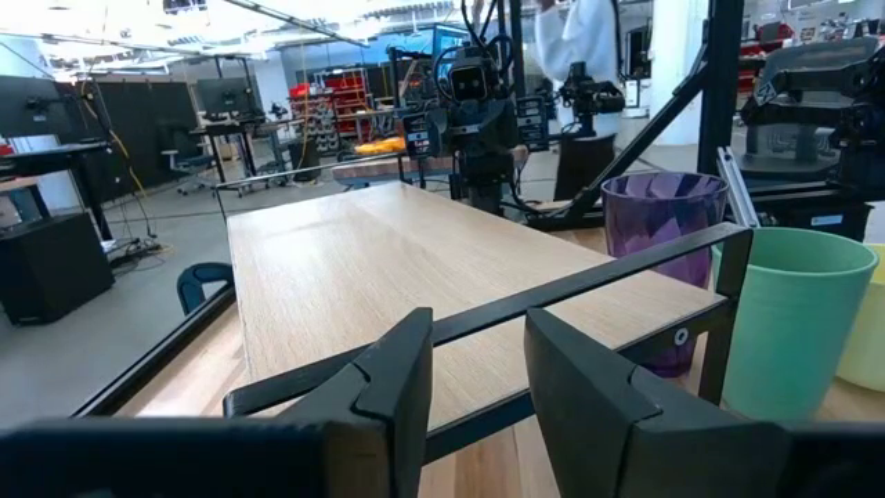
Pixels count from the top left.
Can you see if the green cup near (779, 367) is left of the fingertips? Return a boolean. False
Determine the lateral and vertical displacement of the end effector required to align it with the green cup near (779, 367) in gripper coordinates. 209 mm right, 115 mm down
